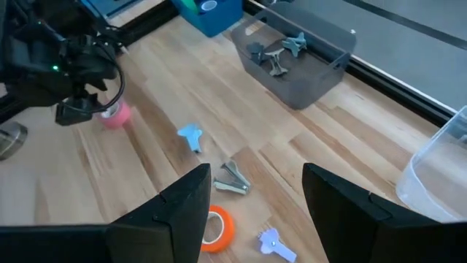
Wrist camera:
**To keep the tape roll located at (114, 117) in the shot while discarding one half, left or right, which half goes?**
Right.

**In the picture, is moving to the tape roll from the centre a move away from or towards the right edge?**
Away from.

